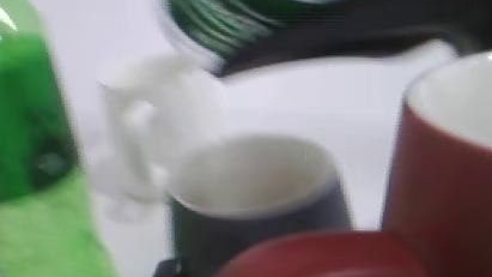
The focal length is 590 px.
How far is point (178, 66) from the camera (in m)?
0.452
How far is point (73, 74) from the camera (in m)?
0.538
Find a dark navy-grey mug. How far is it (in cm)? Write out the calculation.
Pixel: (248, 191)
Endpoints: (173, 247), (330, 154)
Size in pixels = √((330 − 173)² + (247 − 154)²) = 182 px
Actual size ≈ 8.2 cm
Depth = focal length × actual size ÷ size in pixels = 590 × 8.2 ÷ 182 = 26.6 cm
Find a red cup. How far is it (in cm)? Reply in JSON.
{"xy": [467, 271], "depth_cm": 8.1}
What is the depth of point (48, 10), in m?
0.507
